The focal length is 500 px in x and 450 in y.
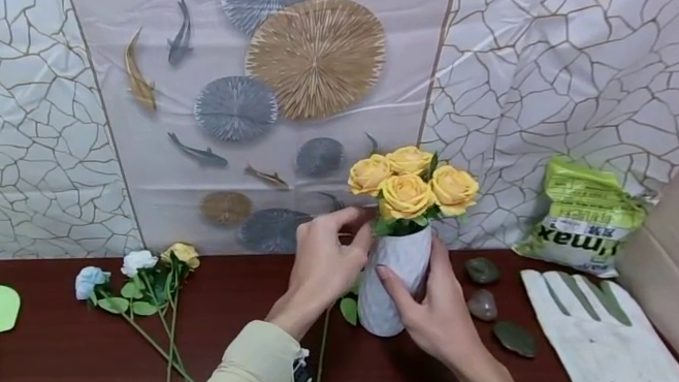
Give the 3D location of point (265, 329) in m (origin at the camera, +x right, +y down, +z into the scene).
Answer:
(-0.069, 0.145, 0.464)

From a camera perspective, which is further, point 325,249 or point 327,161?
point 327,161

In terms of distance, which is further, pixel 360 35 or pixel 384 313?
pixel 384 313

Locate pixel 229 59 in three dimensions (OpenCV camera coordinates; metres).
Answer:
(-0.118, -0.158, 0.530)

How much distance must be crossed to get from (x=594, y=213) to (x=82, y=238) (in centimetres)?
74.4

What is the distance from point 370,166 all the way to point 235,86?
181 mm

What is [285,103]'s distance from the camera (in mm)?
579

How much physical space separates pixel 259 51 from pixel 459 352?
16.01 inches

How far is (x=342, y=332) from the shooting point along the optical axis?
0.676 metres

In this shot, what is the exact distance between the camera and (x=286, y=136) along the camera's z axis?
2.014 ft

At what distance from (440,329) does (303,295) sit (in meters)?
0.163

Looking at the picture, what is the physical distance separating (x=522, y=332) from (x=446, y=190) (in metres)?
0.298

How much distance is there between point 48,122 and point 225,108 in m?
0.230

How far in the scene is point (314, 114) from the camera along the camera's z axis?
594 mm

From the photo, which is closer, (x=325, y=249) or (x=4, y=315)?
(x=325, y=249)

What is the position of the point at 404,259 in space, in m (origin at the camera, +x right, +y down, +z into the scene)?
(0.071, 0.086, 0.591)

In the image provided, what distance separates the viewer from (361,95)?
0.594 metres

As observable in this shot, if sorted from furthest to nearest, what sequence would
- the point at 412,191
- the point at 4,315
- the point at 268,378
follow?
the point at 4,315, the point at 412,191, the point at 268,378

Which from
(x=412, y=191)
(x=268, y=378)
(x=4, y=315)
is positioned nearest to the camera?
(x=268, y=378)

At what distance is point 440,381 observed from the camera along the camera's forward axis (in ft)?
2.102

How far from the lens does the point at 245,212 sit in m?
0.721

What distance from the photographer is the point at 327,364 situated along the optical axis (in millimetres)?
634

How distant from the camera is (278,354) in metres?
0.461
